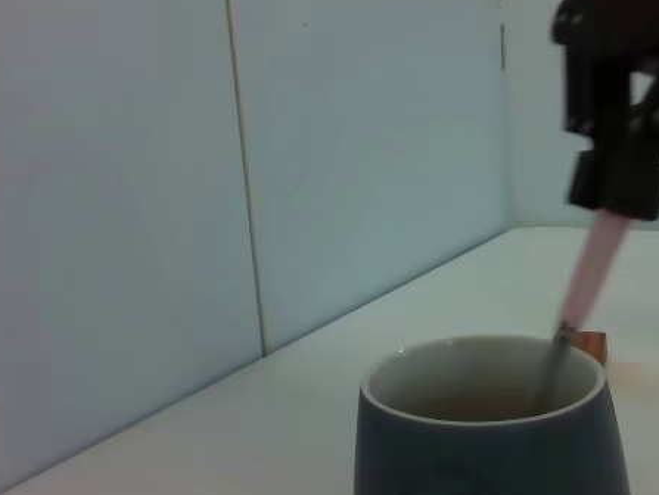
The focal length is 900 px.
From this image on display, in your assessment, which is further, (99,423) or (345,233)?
(345,233)

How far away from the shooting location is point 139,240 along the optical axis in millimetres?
518

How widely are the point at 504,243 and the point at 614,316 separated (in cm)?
25.2

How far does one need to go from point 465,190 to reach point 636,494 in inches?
19.19

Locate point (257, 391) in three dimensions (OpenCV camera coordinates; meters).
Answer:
(-0.045, 0.090, 0.564)

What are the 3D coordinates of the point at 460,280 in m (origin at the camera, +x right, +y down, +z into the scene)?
(0.113, 0.029, 0.766)

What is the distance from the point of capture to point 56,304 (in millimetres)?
476

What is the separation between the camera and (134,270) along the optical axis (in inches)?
20.35

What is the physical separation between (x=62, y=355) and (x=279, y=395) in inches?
5.31

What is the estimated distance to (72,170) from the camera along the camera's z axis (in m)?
0.475

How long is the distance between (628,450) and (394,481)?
205 mm

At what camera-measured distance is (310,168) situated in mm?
644

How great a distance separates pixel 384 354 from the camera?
605 mm

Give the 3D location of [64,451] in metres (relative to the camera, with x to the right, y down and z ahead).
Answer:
(-0.141, 0.109, 0.491)

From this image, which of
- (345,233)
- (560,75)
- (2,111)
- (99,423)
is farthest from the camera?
(560,75)

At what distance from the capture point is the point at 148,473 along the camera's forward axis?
0.469 m

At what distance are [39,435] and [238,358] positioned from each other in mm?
156

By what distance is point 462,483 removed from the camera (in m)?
0.264

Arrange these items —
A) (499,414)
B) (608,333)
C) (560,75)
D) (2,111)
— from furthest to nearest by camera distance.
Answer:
(560,75)
(608,333)
(2,111)
(499,414)

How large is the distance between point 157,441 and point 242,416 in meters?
0.051

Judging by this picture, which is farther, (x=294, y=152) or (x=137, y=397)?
(x=294, y=152)

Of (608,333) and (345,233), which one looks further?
(345,233)

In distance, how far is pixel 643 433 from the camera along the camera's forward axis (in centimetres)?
45.2
